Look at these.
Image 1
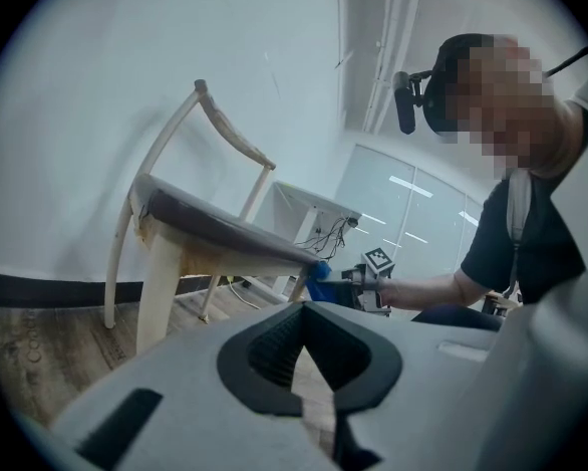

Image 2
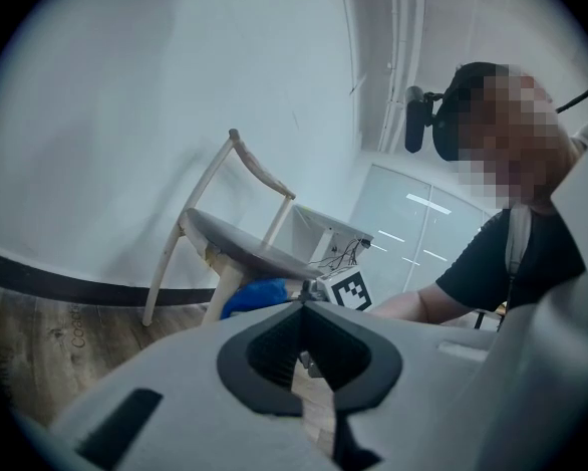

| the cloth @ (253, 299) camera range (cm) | 18.9 |
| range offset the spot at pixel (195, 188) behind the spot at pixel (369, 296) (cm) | 18.7 |
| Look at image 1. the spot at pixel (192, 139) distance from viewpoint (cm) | 38.1 |
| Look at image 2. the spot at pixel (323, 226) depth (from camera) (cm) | 112.8 |
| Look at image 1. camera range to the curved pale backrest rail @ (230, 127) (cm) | 40.5 |
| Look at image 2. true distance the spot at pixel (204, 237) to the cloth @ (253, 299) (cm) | 13.8 |
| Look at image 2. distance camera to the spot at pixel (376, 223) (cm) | 205.4 |
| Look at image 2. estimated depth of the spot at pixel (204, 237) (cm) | 23.9 |
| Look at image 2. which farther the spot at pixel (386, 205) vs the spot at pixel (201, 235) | spot at pixel (386, 205) |
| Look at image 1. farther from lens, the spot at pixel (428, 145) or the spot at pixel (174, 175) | spot at pixel (428, 145) |
